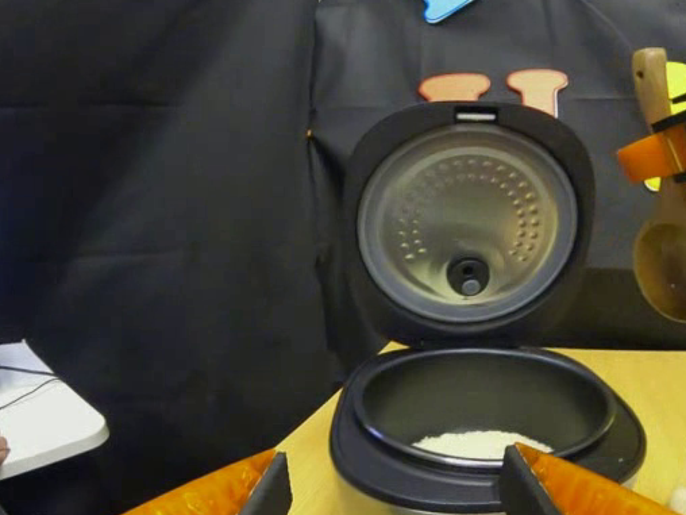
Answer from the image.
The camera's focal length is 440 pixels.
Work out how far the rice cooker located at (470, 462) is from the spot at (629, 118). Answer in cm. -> 72.5 cm.
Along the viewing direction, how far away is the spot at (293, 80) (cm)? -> 91.0 cm.
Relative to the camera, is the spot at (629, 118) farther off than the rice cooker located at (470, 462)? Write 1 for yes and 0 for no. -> 1
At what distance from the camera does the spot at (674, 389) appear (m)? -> 0.456 m.
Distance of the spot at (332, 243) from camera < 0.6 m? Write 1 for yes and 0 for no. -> 0
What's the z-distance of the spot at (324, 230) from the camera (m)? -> 0.949 m.
